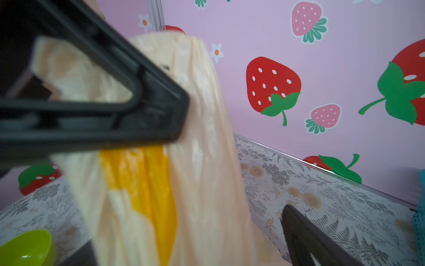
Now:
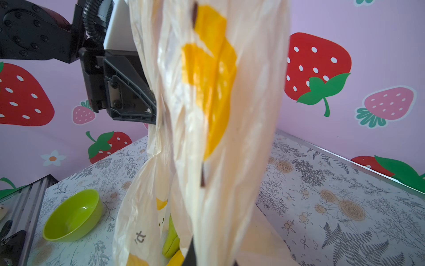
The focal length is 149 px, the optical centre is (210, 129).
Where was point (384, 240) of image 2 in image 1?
[335, 219]
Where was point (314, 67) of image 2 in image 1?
[274, 85]
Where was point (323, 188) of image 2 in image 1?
[289, 185]
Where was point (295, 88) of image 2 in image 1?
[259, 102]
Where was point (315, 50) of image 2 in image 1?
[275, 72]
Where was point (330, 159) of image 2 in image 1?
[290, 161]
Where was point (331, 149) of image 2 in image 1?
[289, 152]
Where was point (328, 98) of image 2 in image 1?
[285, 111]
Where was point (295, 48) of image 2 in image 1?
[259, 69]
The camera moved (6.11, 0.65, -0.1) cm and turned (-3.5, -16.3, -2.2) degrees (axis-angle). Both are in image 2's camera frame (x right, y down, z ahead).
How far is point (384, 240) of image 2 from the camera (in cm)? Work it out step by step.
Same point in image 1: (335, 219)
Lens distortion: small, but non-square pixels can throw off triangulation
Estimated depth ≈ 25.8 cm
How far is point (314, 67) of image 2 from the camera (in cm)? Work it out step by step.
Same point in image 1: (274, 85)
Lens distortion: small
Without the rotation = (274, 85) rotated by (3.5, 16.3, 2.2) degrees = (338, 69)
Parallax in x = 338 - 314 = 24 px
Pixels from centre = 338 - 210 = 128 px
Depth = (focal length * move right - pixels from centre * move ahead) / parallax = (149 * 6.11 - 128 * (-0.1)) / 24 = (910.39 - (-12.8)) / 24 = 923.19 / 24 = 38.5 cm
